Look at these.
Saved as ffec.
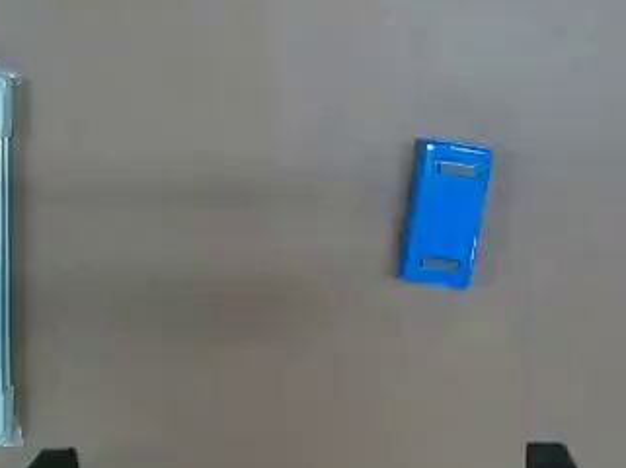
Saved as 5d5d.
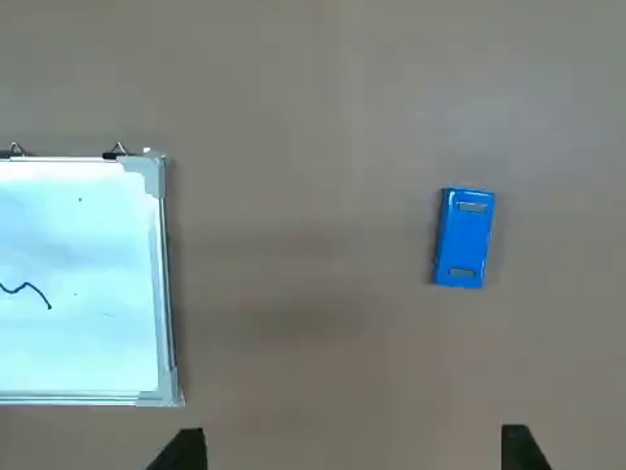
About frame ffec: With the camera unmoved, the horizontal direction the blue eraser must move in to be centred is left.
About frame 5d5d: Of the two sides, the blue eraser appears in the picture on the right.
